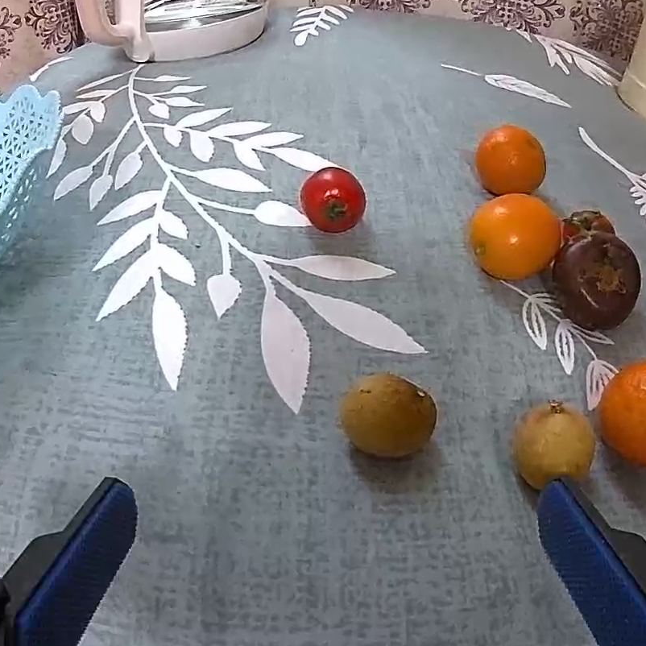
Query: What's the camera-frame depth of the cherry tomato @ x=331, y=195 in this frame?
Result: about 0.206m
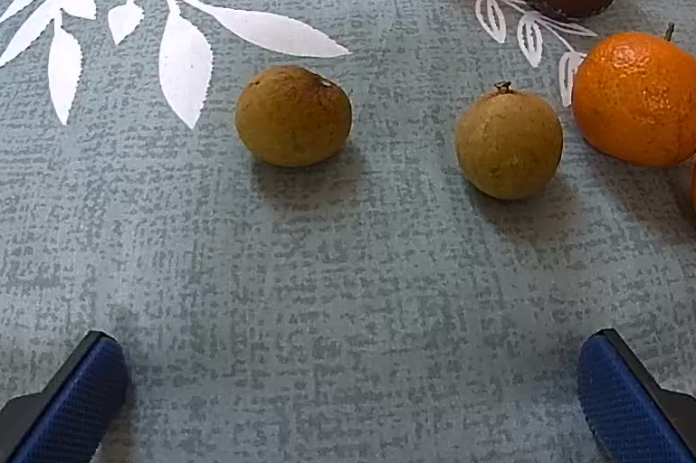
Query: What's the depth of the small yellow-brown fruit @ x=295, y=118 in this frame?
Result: about 0.129m
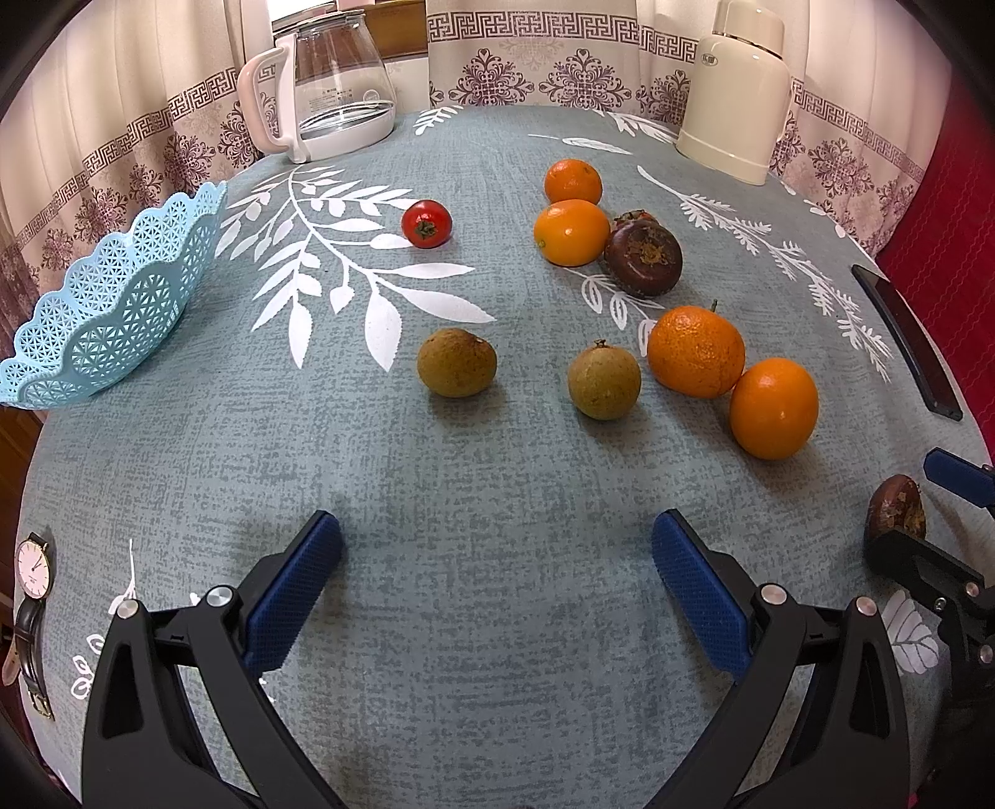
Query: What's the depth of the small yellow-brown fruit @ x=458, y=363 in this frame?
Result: about 0.129m
